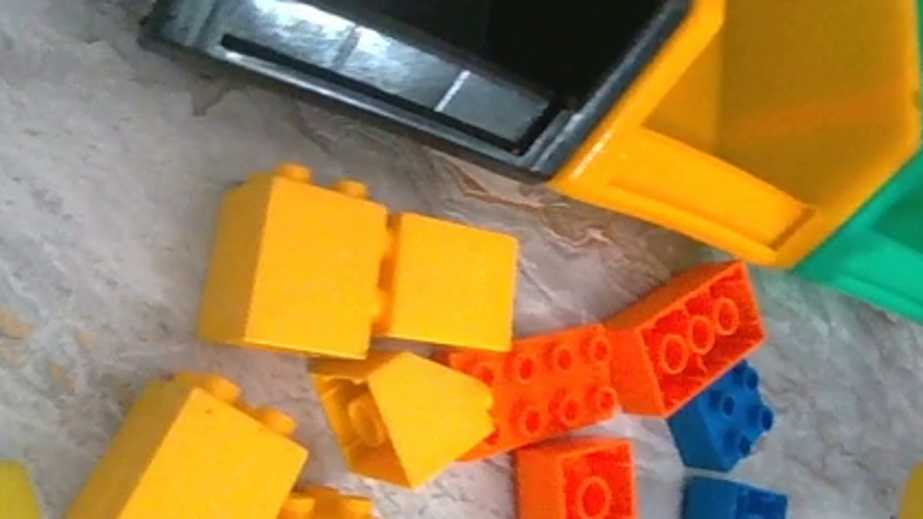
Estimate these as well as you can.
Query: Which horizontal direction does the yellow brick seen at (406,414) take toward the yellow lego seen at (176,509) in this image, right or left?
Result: left
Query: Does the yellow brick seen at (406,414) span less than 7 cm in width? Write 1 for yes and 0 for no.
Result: 1
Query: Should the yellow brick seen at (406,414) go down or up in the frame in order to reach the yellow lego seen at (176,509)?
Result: down
